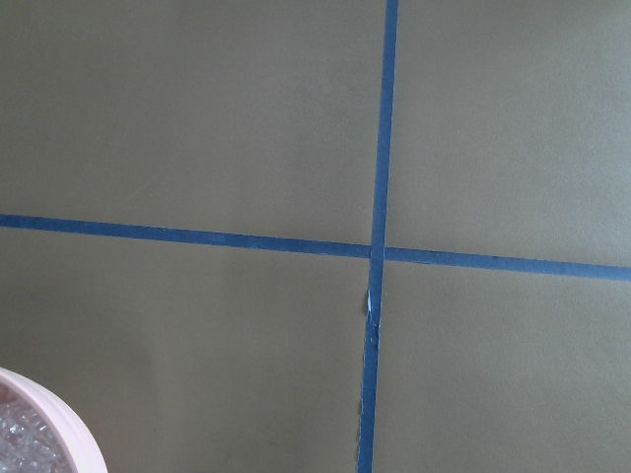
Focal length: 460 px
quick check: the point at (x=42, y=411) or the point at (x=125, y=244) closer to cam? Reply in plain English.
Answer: For the point at (x=42, y=411) versus the point at (x=125, y=244), closer to the camera is the point at (x=42, y=411).
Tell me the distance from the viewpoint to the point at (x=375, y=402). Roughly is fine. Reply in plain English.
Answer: Relative to the camera, the point at (x=375, y=402) sits at a depth of 0.32 m.
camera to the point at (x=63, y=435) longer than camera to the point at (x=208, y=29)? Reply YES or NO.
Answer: NO
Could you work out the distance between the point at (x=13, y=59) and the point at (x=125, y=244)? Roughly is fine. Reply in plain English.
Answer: The segment joining the point at (x=13, y=59) and the point at (x=125, y=244) has a length of 0.19 m.
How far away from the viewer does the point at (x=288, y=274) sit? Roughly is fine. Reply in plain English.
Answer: The camera sees the point at (x=288, y=274) at a depth of 0.34 m.
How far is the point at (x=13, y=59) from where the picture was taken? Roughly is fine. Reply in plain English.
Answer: The point at (x=13, y=59) lies at roughly 0.38 m from the camera.
